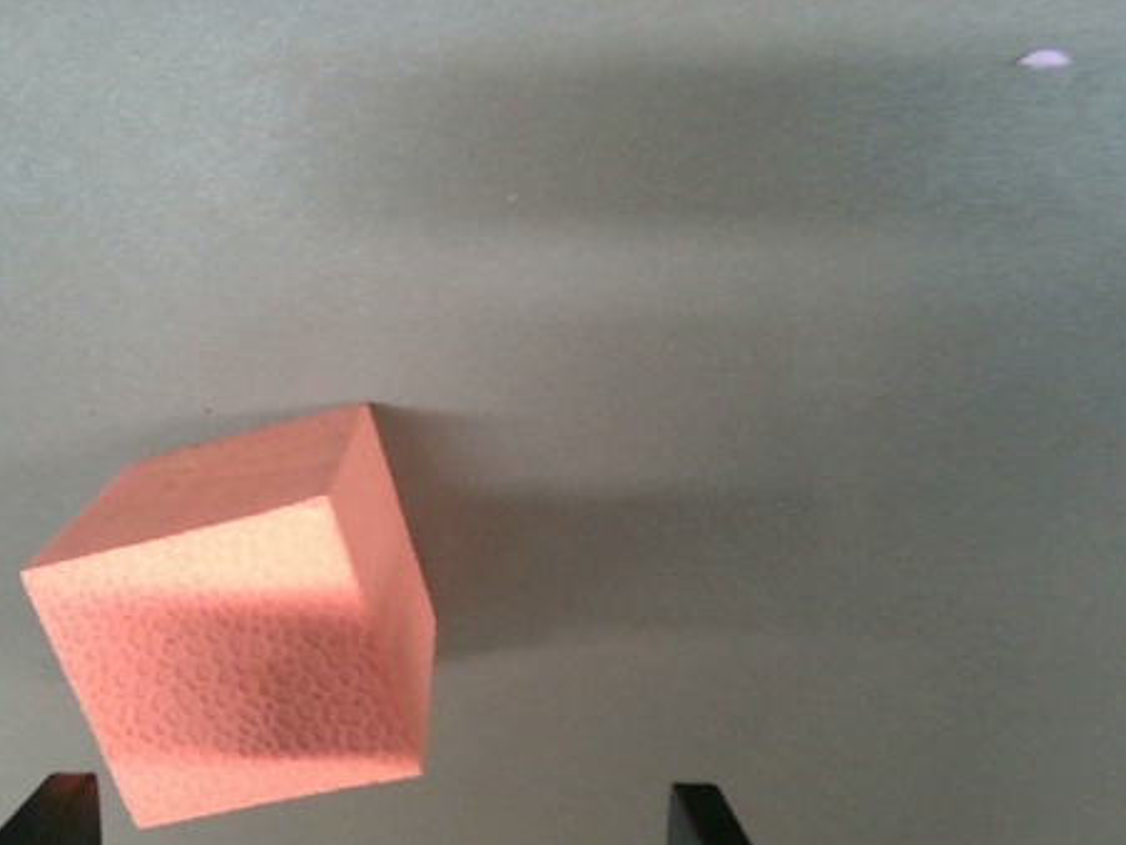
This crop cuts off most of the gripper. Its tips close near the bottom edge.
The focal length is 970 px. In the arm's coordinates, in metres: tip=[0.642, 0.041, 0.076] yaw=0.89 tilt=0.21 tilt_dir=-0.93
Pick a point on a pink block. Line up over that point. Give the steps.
Pink block: at (235, 611)
Going straight down, the gripper lands at: (399, 753)
Error right in the image ≈ -0.030 m
Error up in the image ≈ 0.030 m
Image right, in the arm's axes = (cos(yaw), sin(yaw)) = (cos(0.89), sin(0.89)) = (0.629, 0.777)
Image up, in the arm's axes = (-sin(yaw), cos(yaw)) = (-0.777, 0.629)
Move = error right × image right + error up × image up = -0.030 × (0.629, 0.777) + 0.030 × (-0.777, 0.629) = (-0.042, -0.004) m
New position = tip + move = (0.642, 0.041) + (-0.042, -0.004) = (0.600, 0.037) m
Distance to move = √((-0.042)² + (-0.004)²) = 0.042 m
Lined up to begin with (within 0.02 m)? 0.042 ≥ 0.02, so no
